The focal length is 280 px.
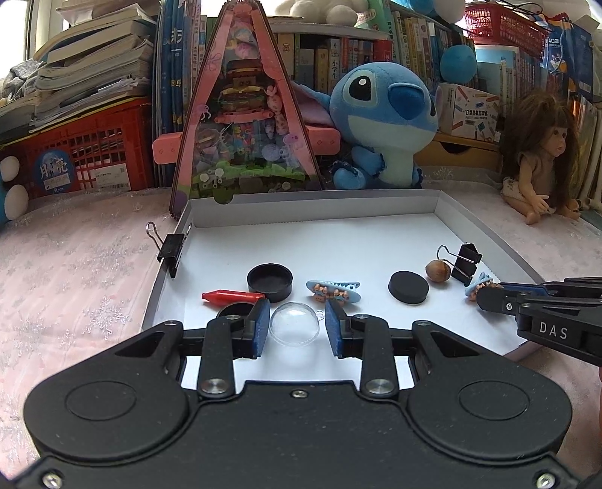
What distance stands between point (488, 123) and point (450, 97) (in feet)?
0.329

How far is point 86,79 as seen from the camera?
0.255 metres

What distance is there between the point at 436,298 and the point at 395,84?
0.752 feet

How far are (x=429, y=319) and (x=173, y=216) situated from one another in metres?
0.281

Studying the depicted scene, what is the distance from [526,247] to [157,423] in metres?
0.403

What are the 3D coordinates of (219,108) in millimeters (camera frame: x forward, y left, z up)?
(275, 88, 140)

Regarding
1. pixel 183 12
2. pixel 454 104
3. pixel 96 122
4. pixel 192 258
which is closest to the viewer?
pixel 192 258

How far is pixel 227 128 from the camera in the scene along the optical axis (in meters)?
0.286

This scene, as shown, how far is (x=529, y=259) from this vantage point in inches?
10.03

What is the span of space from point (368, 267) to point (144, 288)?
19.1 cm

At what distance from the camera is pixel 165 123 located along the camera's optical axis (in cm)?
34.6

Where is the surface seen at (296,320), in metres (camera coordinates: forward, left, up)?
(0.180, 0.002, -0.055)

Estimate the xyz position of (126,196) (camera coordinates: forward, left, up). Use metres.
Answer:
(0.341, 0.245, 0.058)

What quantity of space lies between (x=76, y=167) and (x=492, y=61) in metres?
0.808

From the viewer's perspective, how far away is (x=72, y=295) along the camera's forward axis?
183 millimetres

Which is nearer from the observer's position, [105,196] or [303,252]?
[303,252]

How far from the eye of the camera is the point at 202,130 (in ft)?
0.896

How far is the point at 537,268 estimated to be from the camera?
0.242 m

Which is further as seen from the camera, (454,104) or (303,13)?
(454,104)

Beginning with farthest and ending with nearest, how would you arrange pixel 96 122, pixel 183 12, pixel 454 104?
pixel 454 104, pixel 96 122, pixel 183 12

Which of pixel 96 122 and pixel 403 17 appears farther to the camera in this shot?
pixel 403 17

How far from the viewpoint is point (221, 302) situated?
7.39 inches

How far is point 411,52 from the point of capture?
0.395 metres
